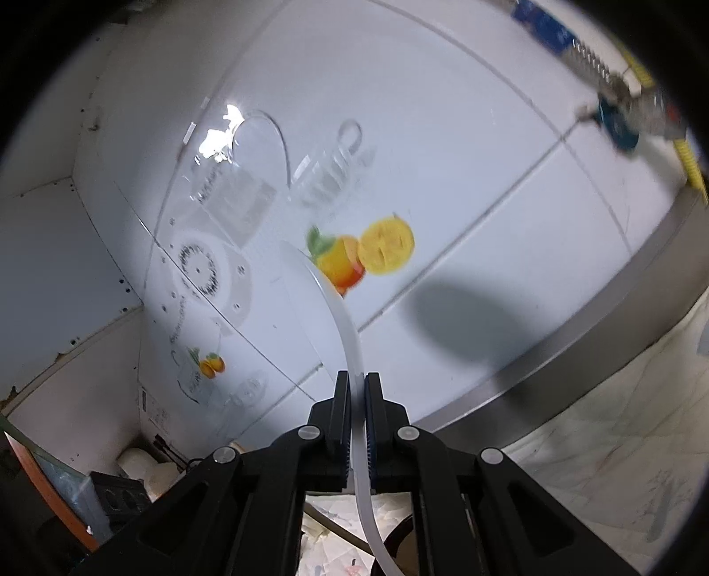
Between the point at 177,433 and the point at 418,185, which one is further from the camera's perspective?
the point at 177,433

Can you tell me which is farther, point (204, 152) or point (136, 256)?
point (136, 256)

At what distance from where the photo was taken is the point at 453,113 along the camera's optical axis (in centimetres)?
14.8

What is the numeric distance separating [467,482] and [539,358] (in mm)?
169

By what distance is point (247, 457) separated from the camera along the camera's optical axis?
6.8 centimetres

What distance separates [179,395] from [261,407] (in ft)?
0.68

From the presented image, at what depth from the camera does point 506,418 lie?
20.7cm

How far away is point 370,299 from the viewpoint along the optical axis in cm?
22.8

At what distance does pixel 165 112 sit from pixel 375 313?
12.97 inches

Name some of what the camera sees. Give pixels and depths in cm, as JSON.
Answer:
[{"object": "white spoon", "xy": [341, 319], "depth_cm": 13.3}]

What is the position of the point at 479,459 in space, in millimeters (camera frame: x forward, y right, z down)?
(64, 36, 45)

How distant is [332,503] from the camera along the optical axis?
13.48 inches

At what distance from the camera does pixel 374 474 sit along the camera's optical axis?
0.07 m

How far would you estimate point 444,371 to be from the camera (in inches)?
9.37

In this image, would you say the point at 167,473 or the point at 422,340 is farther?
the point at 167,473

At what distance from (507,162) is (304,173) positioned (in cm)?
15.5

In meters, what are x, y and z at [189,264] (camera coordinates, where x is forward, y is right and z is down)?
(0.266, -0.190, -0.048)

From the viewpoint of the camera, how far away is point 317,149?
0.18 m
